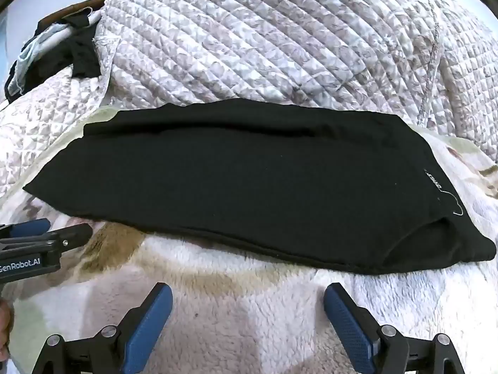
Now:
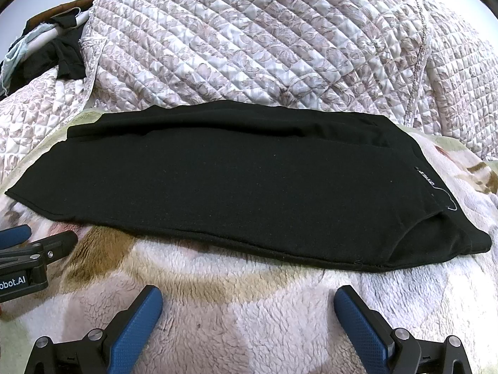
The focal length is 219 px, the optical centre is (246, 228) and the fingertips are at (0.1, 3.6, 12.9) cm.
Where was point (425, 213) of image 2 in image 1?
[428, 217]
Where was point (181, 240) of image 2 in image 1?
[187, 236]
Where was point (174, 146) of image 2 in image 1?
[185, 146]
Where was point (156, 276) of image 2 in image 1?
[161, 267]
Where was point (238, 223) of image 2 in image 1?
[240, 222]
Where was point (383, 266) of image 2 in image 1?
[376, 269]
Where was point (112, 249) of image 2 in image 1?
[124, 244]
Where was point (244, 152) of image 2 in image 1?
[253, 152]
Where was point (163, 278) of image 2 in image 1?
[168, 269]
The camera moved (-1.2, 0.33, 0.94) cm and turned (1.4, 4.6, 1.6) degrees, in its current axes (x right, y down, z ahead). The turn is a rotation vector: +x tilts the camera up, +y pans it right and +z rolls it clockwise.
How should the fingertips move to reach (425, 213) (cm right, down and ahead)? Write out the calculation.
Match in image 1: (428, 217)
Lens distortion: too large to triangulate
Depth by eye ≈ 14.3 cm
Right of the camera ≈ 15.6 cm
Down from the camera ≈ -1.3 cm
From the fingertips = (right, down, depth) - fingertips = (15.6, -1.3, 14.3) - (0.1, 3.6, 12.9) = (15.5, -4.9, 1.4) cm
Would closing now pinch that exact spot? no
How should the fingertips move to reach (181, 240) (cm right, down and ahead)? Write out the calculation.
Match in image 1: (187, 236)
Lens distortion: small
Without the rotation = (187, 236) rotated by (-1.4, -4.6, -1.6) degrees = (168, 244)
Shift in x = 168 - 181 = -13 px
Pixels from centre = 168 - 246 = -78 px
Depth = (focal length × move right - pixels from centre × move ahead) / shift = (219 × (-1.2) - (-78) × 0.94) / (-13) = (-262.8 - (-73.32)) / (-13) = -189.48 / (-13) = 14.6 cm
Right of the camera ≈ -4.5 cm
Down from the camera ≈ 0.8 cm
From the fingertips = (right, down, depth) - fingertips = (-4.5, 0.8, 14.6) - (0.1, 3.6, 12.9) = (-4.6, -2.8, 1.7) cm
Would closing now pinch that exact spot? no
